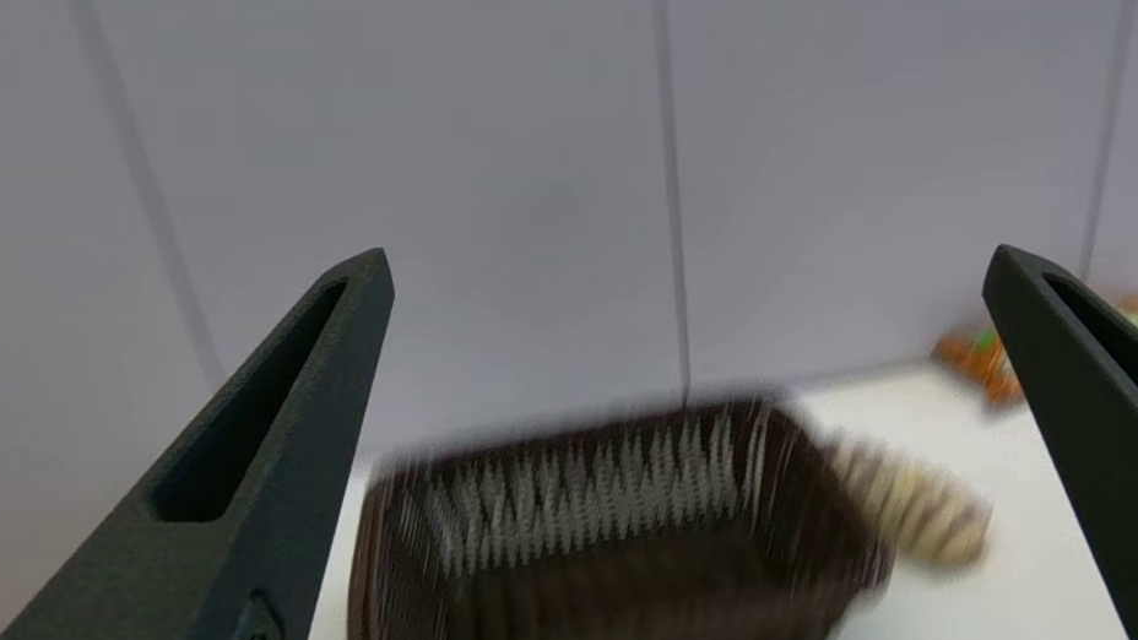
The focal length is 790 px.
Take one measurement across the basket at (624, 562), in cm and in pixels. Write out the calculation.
Real size ≈ 29.4 cm
Edge pixels: (350, 619), (857, 515)
Apparent size = √((857 - 350)² + (619 - 515)²) = 518 px
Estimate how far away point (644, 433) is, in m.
0.56
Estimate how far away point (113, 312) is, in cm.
61.2
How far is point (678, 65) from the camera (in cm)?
61.6
